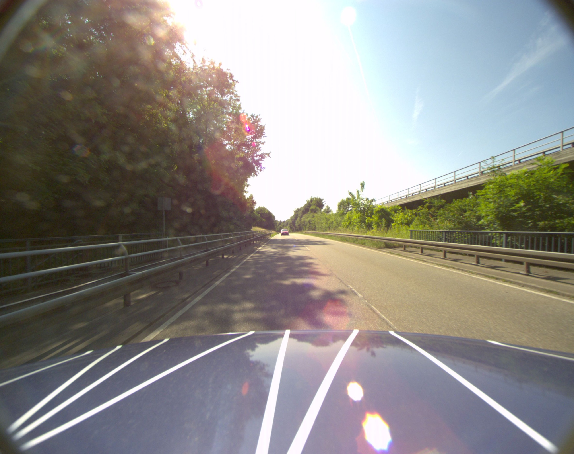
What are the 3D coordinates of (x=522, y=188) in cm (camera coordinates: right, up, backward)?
(798, 139, -687)

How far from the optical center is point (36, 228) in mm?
9474

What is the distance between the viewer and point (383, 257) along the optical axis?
9.44m

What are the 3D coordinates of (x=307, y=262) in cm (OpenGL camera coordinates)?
(86, -150, -903)

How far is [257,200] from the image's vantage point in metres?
51.4

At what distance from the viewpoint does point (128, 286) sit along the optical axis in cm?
377

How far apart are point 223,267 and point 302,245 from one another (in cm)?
993

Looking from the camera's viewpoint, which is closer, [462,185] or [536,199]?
[536,199]

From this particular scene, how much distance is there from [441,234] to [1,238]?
20.8 meters

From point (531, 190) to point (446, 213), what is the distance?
2550mm

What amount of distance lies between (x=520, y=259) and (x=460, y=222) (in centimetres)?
514

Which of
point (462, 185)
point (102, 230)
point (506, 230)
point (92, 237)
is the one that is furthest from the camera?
point (462, 185)

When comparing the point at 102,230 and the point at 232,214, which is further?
the point at 232,214

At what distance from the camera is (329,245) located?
15957 mm

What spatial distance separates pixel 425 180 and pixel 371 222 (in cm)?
701

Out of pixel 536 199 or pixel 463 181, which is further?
pixel 463 181

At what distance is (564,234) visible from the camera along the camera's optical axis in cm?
586

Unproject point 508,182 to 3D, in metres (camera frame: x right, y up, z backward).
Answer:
(7.57, 1.59, -6.93)

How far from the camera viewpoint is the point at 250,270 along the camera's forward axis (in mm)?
8023

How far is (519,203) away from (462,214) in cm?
348

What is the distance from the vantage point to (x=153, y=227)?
50.3ft

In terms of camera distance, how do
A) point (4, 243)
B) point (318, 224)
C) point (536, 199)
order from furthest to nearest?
point (318, 224) → point (4, 243) → point (536, 199)

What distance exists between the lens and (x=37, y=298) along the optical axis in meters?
4.65
